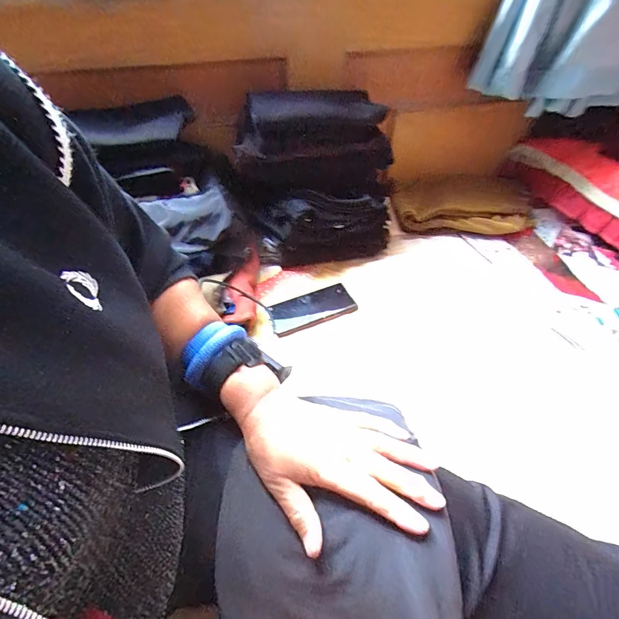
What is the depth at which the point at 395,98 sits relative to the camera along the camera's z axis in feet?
2.49

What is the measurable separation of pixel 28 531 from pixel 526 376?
661 mm

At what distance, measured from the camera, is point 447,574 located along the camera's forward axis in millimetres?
280

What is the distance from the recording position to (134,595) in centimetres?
24.9

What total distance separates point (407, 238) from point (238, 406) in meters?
0.60

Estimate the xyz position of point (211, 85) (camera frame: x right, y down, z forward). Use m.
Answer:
(-0.193, -0.444, 0.697)

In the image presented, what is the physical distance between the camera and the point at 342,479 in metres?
0.30

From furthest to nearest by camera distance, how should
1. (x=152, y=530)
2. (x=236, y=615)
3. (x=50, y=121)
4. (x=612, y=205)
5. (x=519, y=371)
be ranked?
1. (x=612, y=205)
2. (x=519, y=371)
3. (x=236, y=615)
4. (x=152, y=530)
5. (x=50, y=121)

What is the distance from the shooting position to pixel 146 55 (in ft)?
2.22

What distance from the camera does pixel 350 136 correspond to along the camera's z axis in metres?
0.67

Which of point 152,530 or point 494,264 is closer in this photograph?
point 152,530

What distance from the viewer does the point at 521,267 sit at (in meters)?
0.71

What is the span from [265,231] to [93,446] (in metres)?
0.58

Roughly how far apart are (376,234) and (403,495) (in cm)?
53.9

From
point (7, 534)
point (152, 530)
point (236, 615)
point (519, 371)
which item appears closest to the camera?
point (7, 534)

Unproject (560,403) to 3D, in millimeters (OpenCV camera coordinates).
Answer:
(399, 150, 560)

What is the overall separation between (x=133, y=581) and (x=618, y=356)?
0.71 meters

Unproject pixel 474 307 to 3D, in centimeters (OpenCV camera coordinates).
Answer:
(31.5, -0.4, 67.4)

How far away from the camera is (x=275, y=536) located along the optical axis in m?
0.31

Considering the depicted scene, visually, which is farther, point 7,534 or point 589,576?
point 589,576

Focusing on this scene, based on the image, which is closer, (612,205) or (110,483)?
(110,483)

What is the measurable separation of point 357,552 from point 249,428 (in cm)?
13.7

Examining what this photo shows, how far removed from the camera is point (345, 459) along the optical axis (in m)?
0.31
